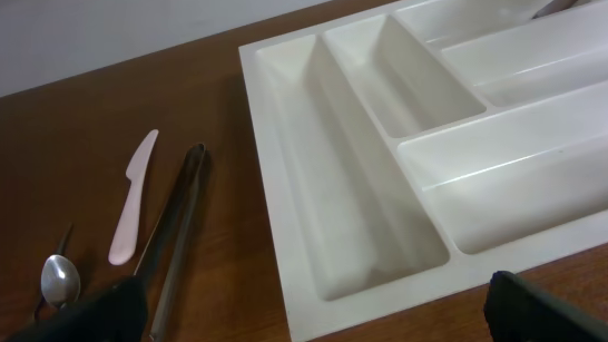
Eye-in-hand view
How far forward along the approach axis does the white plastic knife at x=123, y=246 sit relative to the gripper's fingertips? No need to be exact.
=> That'd be 162 millimeters.
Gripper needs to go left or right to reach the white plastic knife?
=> Pretty sure it's left.
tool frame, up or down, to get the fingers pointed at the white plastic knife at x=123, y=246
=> Move down.
